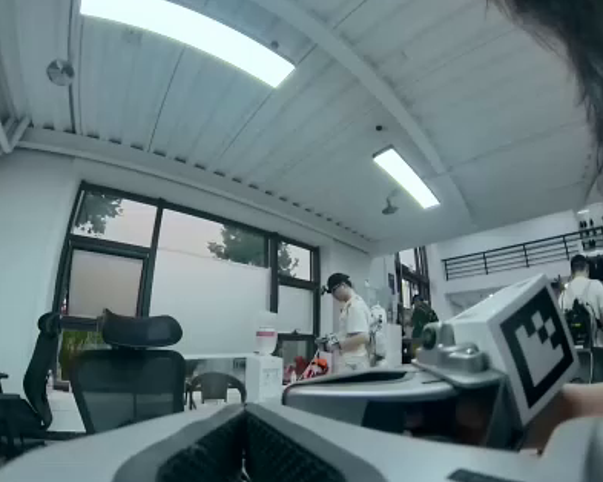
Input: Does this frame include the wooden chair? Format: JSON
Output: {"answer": false}
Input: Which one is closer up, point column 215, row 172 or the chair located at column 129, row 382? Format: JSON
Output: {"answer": "chair located at column 129, row 382"}
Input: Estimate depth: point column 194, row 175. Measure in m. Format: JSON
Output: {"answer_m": 2.37}
